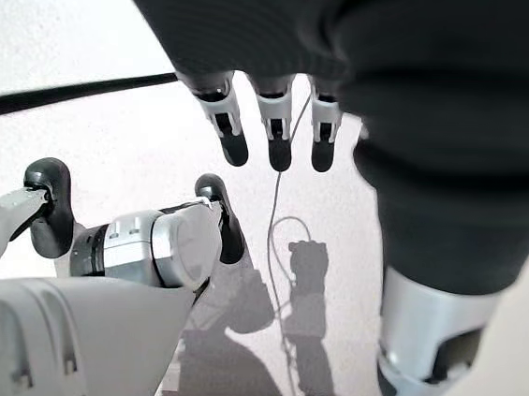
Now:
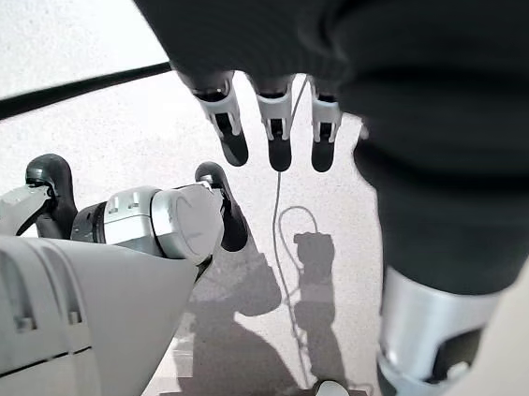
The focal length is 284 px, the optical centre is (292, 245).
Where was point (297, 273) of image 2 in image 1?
[289, 285]
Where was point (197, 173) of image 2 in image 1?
[197, 184]
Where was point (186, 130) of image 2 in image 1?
[188, 141]
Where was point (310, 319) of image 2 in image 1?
[301, 334]
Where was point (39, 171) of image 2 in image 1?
[38, 175]
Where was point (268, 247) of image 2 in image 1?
[262, 259]
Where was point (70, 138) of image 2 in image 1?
[71, 142]
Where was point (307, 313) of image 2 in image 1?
[298, 327]
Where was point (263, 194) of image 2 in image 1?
[261, 207]
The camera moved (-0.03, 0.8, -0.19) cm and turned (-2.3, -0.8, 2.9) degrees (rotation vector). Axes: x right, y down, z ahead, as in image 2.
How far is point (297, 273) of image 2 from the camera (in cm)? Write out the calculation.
Same point in image 1: (289, 285)
Lens distortion: small
With the camera's turn undone = (289, 285) rotated by (2.3, 0.8, -2.9) degrees = (295, 273)
Parallax in x = 295 - 297 = -2 px, too small to triangulate
Estimated depth: about 67.6 cm
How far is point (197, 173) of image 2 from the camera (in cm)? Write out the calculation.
Same point in image 1: (197, 184)
Lens distortion: small
With the camera's turn undone = (197, 184) rotated by (2.3, 0.8, -2.9) degrees = (197, 177)
Parallax in y = 177 - 173 = 4 px, too small to triangulate
Estimated depth: about 58.5 cm
